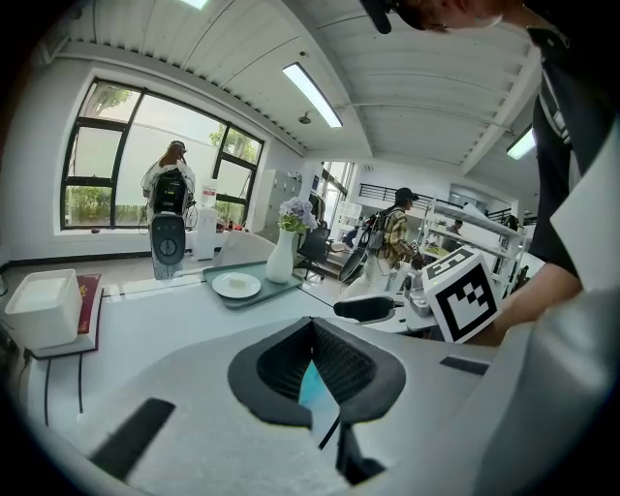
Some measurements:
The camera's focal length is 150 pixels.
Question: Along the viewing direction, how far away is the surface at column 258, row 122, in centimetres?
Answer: Roughly 231.9 cm.

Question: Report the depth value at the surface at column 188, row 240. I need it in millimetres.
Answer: Roughly 2100 mm.

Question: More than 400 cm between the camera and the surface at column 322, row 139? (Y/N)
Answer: N.

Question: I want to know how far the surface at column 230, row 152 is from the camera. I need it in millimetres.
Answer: Roughly 2470 mm.

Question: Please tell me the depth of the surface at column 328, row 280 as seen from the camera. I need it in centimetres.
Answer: Roughly 271.9 cm.

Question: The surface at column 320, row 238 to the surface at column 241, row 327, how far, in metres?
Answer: Roughly 2.700 m.

